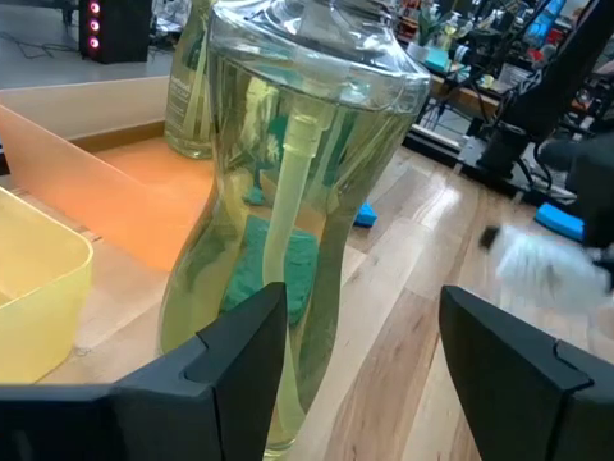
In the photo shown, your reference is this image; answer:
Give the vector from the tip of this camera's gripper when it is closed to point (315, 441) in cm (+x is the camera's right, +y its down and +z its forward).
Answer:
(-1.3, 9.6, 11.8)

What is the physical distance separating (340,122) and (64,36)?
4233mm

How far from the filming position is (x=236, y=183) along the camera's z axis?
11.9cm

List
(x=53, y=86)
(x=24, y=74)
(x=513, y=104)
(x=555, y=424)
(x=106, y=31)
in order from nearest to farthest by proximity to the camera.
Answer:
1. (x=555, y=424)
2. (x=53, y=86)
3. (x=513, y=104)
4. (x=24, y=74)
5. (x=106, y=31)

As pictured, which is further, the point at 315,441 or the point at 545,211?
the point at 545,211

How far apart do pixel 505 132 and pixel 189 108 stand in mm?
507

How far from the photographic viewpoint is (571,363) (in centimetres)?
6.3

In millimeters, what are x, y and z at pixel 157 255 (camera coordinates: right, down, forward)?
(-107, 18, 307)

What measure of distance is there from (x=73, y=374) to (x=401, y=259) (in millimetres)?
295

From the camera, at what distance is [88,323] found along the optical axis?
260 millimetres

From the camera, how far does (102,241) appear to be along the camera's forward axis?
325 millimetres

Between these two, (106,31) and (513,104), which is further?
(106,31)

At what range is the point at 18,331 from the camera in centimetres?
18.9

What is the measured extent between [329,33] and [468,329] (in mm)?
78

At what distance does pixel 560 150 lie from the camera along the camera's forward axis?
34.9 cm

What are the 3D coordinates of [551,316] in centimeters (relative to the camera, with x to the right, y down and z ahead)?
(25.0, 8.8, 40.4)

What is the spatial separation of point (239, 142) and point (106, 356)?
0.609 ft

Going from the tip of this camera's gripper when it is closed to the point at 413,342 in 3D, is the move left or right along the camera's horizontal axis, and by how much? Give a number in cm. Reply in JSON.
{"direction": "right", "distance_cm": 6.5}

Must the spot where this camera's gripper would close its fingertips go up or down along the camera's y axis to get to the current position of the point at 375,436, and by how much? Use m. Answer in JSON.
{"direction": "down", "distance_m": 0.100}

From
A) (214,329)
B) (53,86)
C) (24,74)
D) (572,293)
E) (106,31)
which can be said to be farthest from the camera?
(106,31)

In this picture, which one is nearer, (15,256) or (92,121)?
(15,256)

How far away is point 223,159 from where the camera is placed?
0.119 metres

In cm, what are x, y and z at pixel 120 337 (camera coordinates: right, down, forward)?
(-11.1, 6.4, 25.3)

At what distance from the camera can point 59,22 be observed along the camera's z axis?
3.804 metres

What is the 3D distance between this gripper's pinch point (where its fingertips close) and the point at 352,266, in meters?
0.275

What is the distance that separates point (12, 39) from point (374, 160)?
3.990 metres

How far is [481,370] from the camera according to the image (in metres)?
0.080
